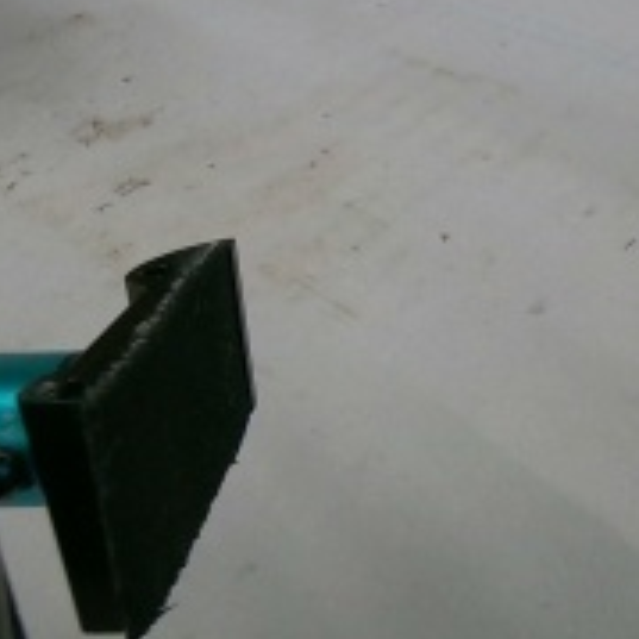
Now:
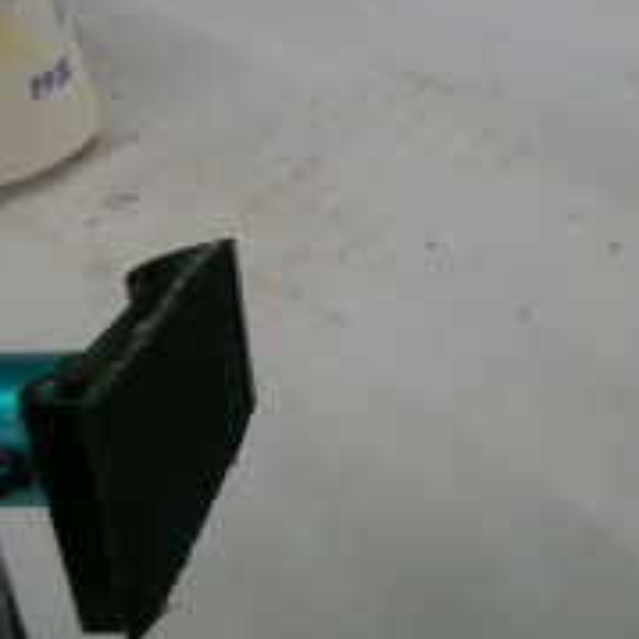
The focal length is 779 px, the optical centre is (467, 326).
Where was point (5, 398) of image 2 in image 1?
on the gripper
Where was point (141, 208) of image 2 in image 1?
[152, 194]
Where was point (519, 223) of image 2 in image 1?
[533, 217]
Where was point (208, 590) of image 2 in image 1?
[218, 582]
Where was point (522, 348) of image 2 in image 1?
[536, 344]
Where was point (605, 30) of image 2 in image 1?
[621, 24]
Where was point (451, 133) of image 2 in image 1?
[466, 126]
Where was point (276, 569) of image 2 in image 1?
[286, 562]
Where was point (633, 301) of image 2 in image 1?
out of view
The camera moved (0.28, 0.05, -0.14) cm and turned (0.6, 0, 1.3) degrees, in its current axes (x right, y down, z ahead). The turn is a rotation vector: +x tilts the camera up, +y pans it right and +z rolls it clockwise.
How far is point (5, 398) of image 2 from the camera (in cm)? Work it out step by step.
Match in image 1: it moves with the camera, so can't triangulate
Depth ≈ 7.4 cm
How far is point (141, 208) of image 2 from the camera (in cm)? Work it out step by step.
Match in image 1: (152, 194)
Lens distortion: small
Corrected for the turn = (152, 194) rotated by (-0.6, 0, -1.3) degrees = (150, 210)
Shift in x = 150 - 141 = 9 px, too small to triangulate
Depth ≈ 20.0 cm
